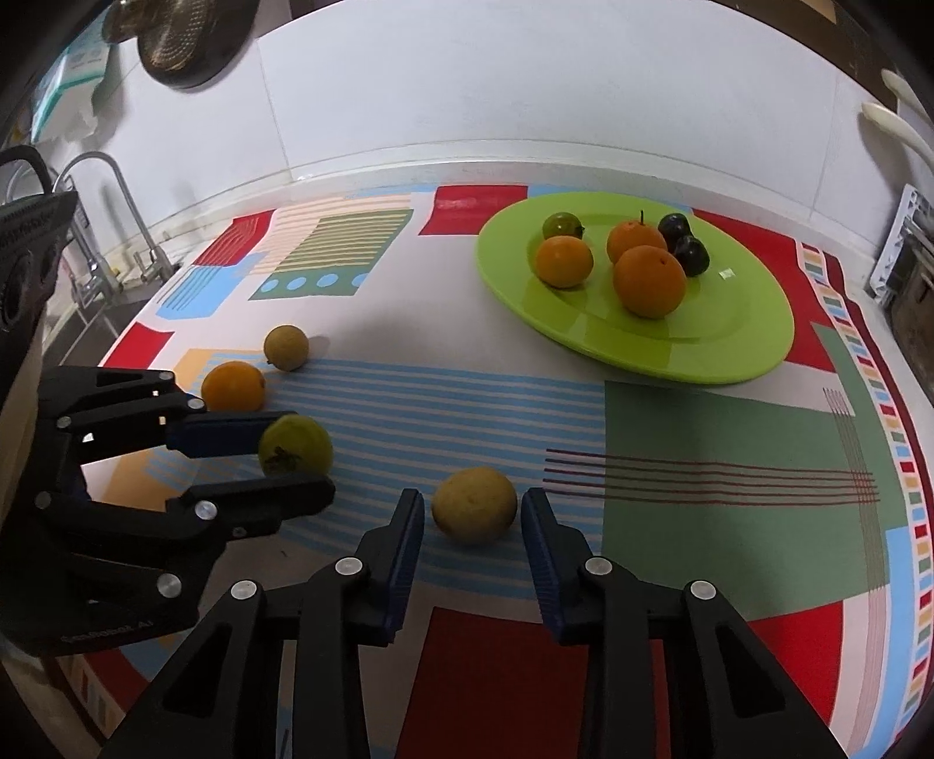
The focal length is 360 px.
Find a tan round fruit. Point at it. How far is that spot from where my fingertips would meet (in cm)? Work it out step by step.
Where the fingertips would meet: pixel (475, 501), depth ≈ 12.9 cm
Tan round fruit: pixel (474, 505), depth ≈ 10.7 cm
Ahead = object depth - fingertip depth = 10.7 - 12.9 = -2.2 cm
Right of the fingertips ≈ 0.0 cm
Down from the fingertips ≈ -0.5 cm
Total distance = sqrt(ahead^2 + right^2 + down^2) = sqrt((-2.2)^2 + 0.0^2 + (-0.5)^2) = 2.3 cm
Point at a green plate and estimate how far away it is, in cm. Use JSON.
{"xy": [729, 345], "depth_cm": 15.1}
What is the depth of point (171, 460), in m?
0.152
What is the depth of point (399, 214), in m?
0.293
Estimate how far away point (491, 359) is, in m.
0.174
